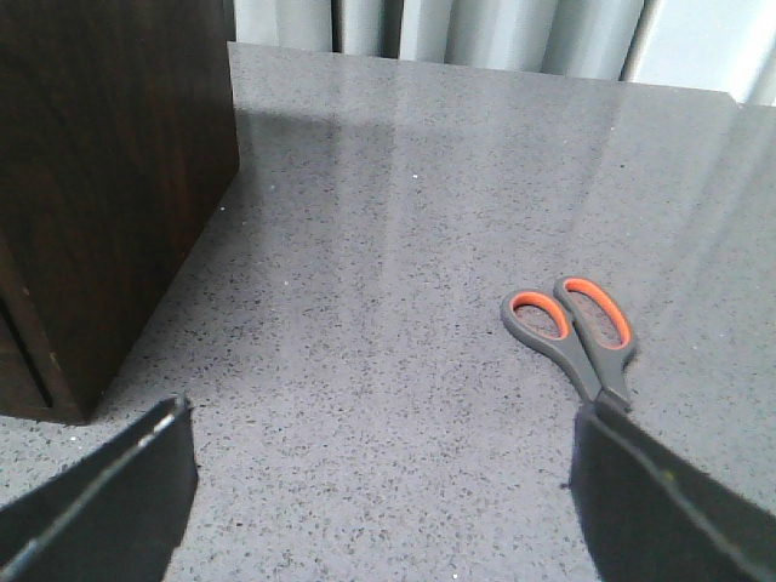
Direction check: does moving the orange-and-grey-handled scissors near (594, 364) to the pulled-out dark brown wooden drawer near (119, 140) mean going left or right in the image?
Left
Would 30 cm of travel straight ahead put the fingertips further forward than the pulled-out dark brown wooden drawer near (119, 140)? (yes/no)
Yes
